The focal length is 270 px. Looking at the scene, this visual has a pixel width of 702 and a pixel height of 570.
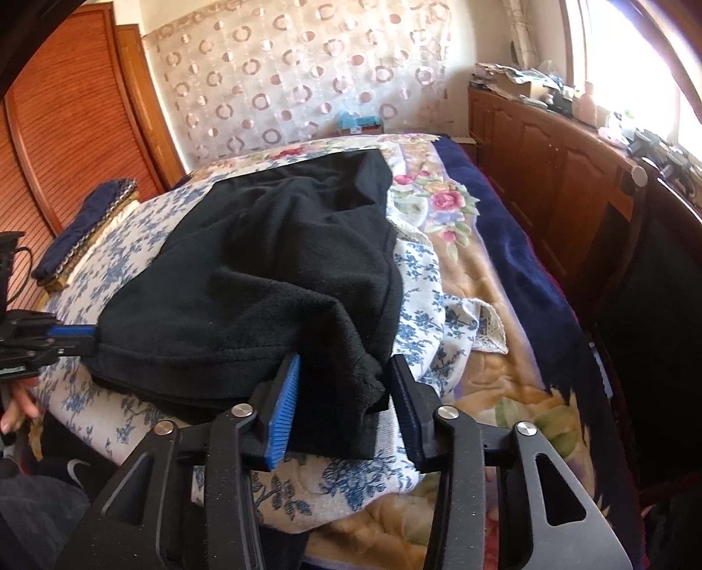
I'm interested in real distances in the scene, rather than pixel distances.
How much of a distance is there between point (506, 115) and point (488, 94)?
10.90 inches

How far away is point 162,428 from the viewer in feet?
0.20

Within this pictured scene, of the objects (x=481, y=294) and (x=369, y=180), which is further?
(x=481, y=294)

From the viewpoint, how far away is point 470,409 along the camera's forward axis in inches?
13.44

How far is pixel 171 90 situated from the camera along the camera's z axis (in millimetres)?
1447

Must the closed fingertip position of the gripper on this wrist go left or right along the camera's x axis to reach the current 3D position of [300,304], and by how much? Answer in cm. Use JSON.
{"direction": "left", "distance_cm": 2.1}

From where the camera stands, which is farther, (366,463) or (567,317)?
(567,317)

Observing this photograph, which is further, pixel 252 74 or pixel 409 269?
pixel 252 74

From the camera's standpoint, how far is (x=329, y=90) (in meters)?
1.61

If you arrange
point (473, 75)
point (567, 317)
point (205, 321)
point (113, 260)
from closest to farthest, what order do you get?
point (205, 321), point (113, 260), point (567, 317), point (473, 75)

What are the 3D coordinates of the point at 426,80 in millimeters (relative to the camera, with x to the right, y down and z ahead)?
(607, -1531, 1456)

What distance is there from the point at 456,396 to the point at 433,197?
24.06 inches

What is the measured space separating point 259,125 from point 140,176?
1.12 m

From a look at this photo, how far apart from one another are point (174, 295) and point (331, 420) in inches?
6.07

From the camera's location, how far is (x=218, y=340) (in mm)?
127

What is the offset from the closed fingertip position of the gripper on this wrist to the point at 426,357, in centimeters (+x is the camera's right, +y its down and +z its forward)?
(9.3, 3.9, 16.3)

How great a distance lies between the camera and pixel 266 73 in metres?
1.48

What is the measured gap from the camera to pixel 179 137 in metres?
1.80

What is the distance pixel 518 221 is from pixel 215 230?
1615mm

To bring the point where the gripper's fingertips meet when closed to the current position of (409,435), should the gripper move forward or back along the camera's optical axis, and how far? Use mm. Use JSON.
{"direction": "back", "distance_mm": 55}

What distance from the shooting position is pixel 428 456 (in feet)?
0.20

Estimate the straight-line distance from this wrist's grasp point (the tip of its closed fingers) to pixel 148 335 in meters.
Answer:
0.13

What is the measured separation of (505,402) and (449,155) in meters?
1.03

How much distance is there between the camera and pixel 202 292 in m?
0.18

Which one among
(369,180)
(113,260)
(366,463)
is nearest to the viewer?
(366,463)

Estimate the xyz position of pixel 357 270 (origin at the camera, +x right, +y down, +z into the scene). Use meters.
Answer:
(0.008, -0.011, 0.151)

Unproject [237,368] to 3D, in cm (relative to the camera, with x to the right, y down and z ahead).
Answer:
(-4.8, 3.6, 11.4)
